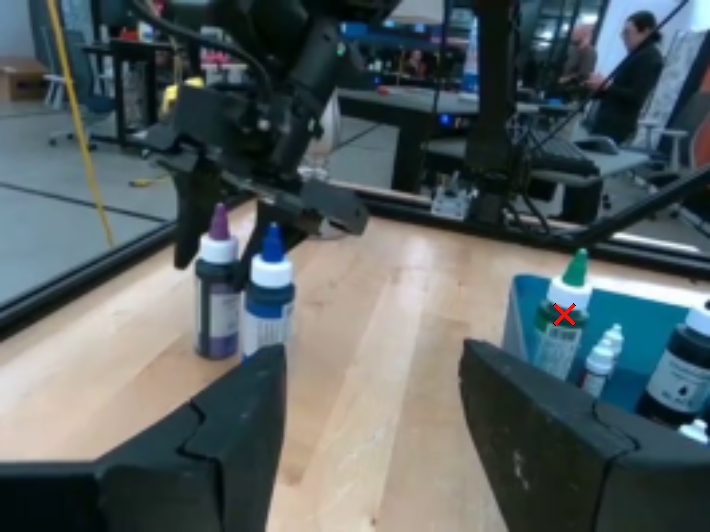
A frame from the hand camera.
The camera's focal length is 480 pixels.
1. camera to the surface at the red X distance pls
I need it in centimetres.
Along the camera's viewing axis, the surface at the red X is 32.6 cm out.
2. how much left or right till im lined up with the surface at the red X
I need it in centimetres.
The side-to-side move that centers the gripper on the surface at the red X is 15.3 cm right.
